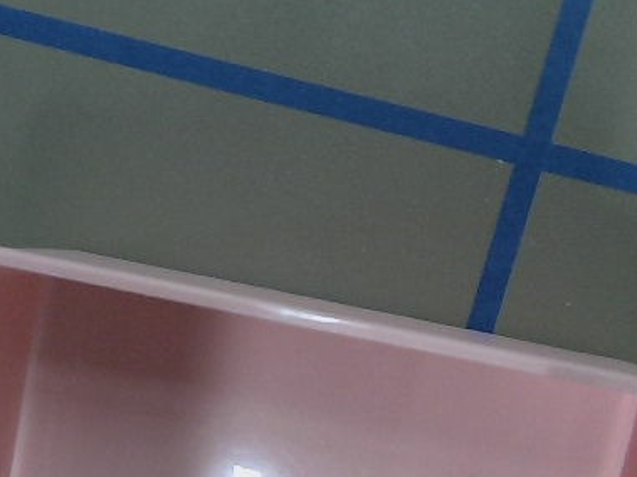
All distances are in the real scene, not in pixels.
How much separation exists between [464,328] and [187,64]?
0.138 metres

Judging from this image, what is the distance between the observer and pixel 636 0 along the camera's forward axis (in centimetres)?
28.3

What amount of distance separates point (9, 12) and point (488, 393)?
0.220m

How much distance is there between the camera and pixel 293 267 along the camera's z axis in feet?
0.931

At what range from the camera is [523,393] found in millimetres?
286

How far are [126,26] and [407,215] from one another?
0.121 m

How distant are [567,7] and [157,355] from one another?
0.189 metres

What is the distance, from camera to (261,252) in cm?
28.3

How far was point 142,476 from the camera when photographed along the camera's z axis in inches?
11.09

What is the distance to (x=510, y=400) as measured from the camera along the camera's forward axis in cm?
28.6

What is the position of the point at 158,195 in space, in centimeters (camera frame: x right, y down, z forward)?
(-5.8, -1.6, 28.0)

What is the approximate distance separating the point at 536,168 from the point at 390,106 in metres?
0.056

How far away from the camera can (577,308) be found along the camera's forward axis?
0.289 m

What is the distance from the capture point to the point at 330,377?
283mm

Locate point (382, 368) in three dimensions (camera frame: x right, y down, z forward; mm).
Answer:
(23, 48, 283)

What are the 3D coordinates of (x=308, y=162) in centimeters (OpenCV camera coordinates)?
(-0.4, -2.7, 28.2)

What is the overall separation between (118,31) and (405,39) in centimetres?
10.1

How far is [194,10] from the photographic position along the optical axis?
277 mm
